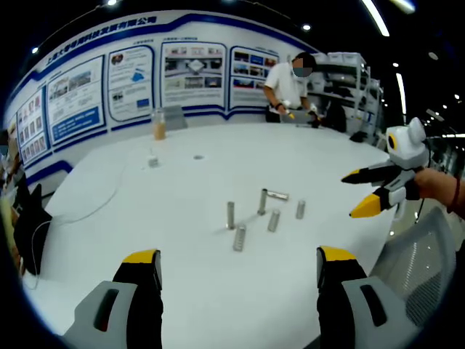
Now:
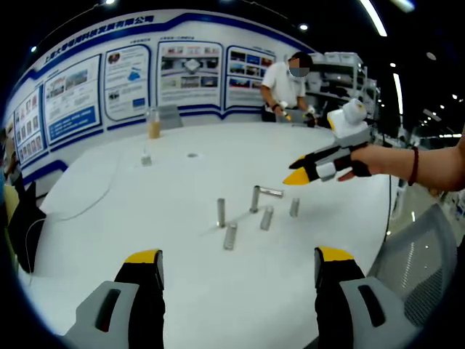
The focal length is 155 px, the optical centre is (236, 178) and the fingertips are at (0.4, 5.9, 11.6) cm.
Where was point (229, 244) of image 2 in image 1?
[238, 245]
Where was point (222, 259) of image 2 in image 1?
[230, 260]
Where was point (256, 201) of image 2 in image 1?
[263, 204]
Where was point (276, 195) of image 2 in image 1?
[281, 198]
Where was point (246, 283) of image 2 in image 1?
[254, 283]
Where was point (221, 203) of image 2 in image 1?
[231, 206]
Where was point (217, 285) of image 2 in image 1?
[226, 285]
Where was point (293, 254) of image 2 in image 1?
[298, 255]
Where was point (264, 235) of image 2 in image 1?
[271, 236]
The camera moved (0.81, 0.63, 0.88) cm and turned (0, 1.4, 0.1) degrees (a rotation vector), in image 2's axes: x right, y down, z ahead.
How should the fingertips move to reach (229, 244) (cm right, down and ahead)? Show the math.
Same point in image 1: (238, 245)
Lens distortion: small
Without the rotation = (238, 245) rotated by (0, -1.4, -0.1) degrees = (234, 245)
Parallax in x = 234 - 229 = 5 px, too small to triangulate
Depth ≈ 23.4 cm
Right of the camera ≈ -1.1 cm
Down from the camera ≈ 10.6 cm
From the fingertips = (right, down, depth) - fingertips = (-1.1, 10.6, 23.4) - (0.4, 5.9, 11.6) = (-1.5, 4.7, 11.8) cm
Would closing now pinch that exact spot? no
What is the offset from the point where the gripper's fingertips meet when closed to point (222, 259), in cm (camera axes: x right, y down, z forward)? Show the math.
Same point in image 1: (230, 260)
Lens distortion: small
Without the rotation = (230, 260) rotated by (0, -1.4, -0.1) degrees = (226, 260)
Parallax in x = 226 - 222 = 4 px, too small to triangulate
Depth ≈ 20.8 cm
Right of the camera ≈ -2.0 cm
Down from the camera ≈ 12.2 cm
From the fingertips = (right, down, depth) - fingertips = (-2.0, 12.2, 20.8) - (0.4, 5.9, 11.6) = (-2.4, 6.3, 9.2) cm
Would closing now pinch that exact spot? no
